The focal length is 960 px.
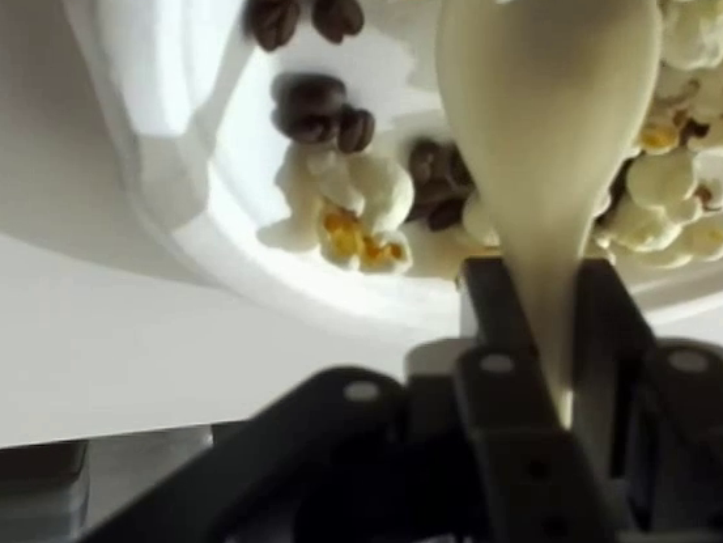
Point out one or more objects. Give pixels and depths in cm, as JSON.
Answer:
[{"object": "white plate", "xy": [154, 33], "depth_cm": 12.7}, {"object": "white spoon", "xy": [553, 85], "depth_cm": 15.1}]

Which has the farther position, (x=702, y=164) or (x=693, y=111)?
(x=702, y=164)

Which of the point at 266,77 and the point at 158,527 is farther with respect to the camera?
the point at 266,77

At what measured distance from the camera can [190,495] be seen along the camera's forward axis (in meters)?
0.102

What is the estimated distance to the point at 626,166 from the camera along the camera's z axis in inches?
7.63

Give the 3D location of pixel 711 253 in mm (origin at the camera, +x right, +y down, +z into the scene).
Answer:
(79, -4, 215)

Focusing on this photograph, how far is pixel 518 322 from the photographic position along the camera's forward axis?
14.3 centimetres

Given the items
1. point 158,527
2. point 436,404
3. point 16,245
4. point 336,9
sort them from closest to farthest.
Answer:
point 158,527, point 436,404, point 336,9, point 16,245

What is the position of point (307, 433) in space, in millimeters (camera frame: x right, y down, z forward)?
(-6, 19, 112)

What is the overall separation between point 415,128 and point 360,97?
16mm

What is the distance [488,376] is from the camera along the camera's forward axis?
0.126 meters

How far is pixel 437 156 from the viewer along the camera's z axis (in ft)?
0.623

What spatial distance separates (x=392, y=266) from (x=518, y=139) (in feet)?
0.142

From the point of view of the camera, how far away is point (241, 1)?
5.61 inches

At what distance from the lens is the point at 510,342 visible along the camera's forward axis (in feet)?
0.440

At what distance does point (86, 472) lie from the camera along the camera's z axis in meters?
0.971

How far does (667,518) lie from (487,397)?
28mm
